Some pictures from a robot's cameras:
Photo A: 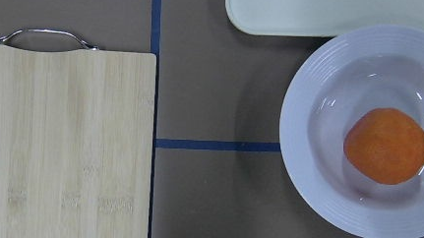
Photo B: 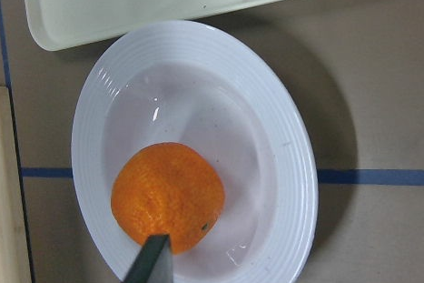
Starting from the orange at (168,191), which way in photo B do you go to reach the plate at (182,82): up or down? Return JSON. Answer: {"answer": "up"}
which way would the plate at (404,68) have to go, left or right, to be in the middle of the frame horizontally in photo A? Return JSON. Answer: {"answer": "left"}
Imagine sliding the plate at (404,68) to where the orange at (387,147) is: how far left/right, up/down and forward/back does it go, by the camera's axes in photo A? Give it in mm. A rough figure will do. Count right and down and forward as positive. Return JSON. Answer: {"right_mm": -34, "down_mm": 84, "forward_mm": -30}
